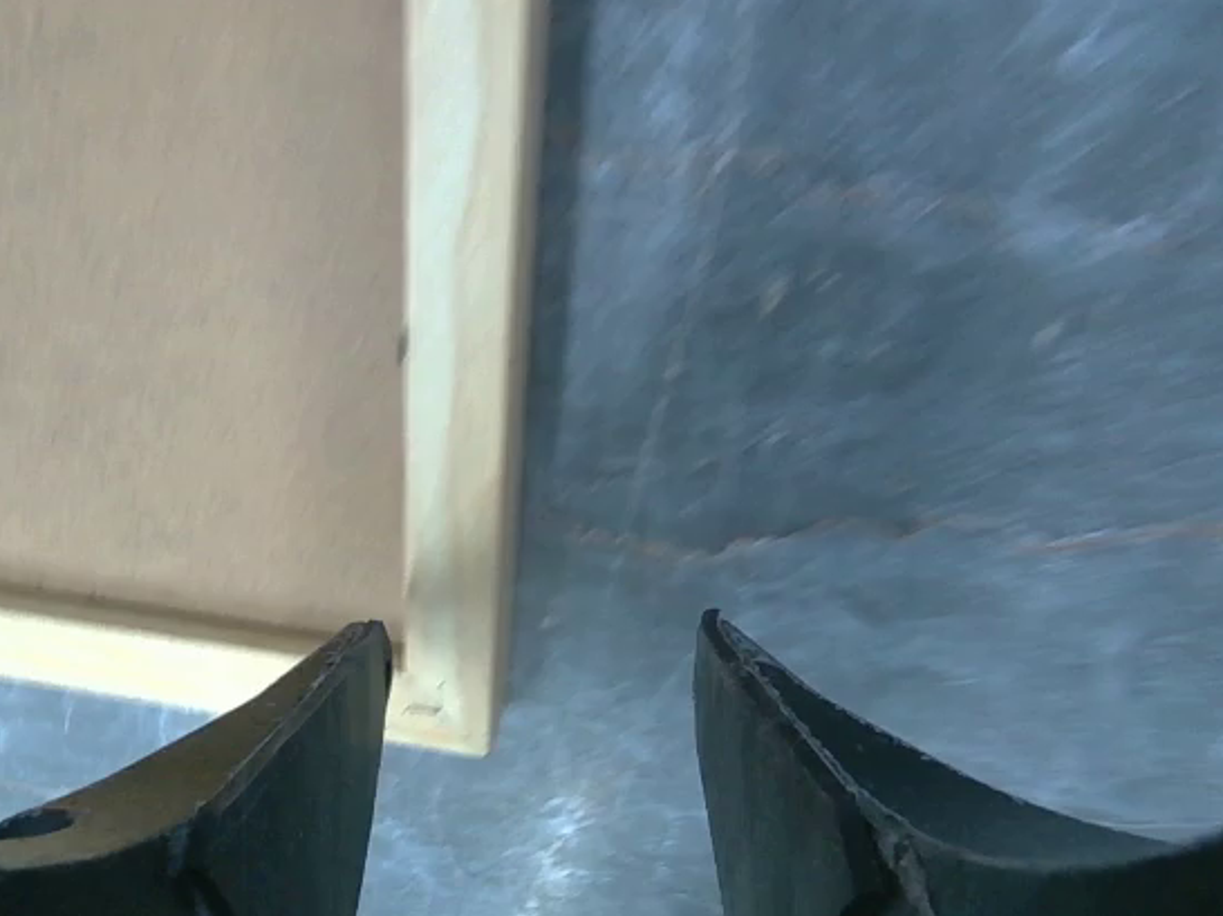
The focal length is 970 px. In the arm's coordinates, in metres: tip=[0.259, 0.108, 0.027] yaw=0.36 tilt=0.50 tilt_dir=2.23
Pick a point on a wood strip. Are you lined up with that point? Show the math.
Wood strip: at (458, 48)
Spot straight below the gripper: (560, 575)
Error right in the image ≈ -0.012 m
Error up in the image ≈ 0.082 m
Image right, in the arm's axes = (cos(yaw), sin(yaw)) = (cos(0.36), sin(0.36)) = (0.936, 0.352)
Image up, in the arm's axes = (-sin(yaw), cos(yaw)) = (-0.352, 0.936)
Move = error right × image right + error up × image up = -0.012 × (0.936, 0.352) + 0.082 × (-0.352, 0.936) = (-0.040, 0.073) m
Target = tip + move = (0.259, 0.108) + (-0.040, 0.073) = (0.219, 0.181) m
Length of the move = √((-0.040)² + 0.073²) = 0.083 m
Lined up (within 0.02 m)? 0.083 ≥ 0.02, so no
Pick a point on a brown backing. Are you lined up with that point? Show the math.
Brown backing: at (3, 216)
Spot straight below the gripper: (560, 575)
Error right in the image ≈ -0.089 m
Error up in the image ≈ 0.060 m
Image right, in the arm's axes = (cos(yaw), sin(yaw)) = (cos(0.36), sin(0.36)) = (0.936, 0.352)
Image up, in the arm's axes = (-sin(yaw), cos(yaw)) = (-0.352, 0.936)
Move = error right × image right + error up × image up = -0.089 × (0.936, 0.352) + 0.060 × (-0.352, 0.936) = (-0.104, 0.025) m
Target = tip + move = (0.259, 0.108) + (-0.104, 0.025) = (0.155, 0.133) m
Length of the move = √((-0.104)² + 0.025²) = 0.107 m
Lined up (within 0.02 m)? 0.107 ≥ 0.02, so no
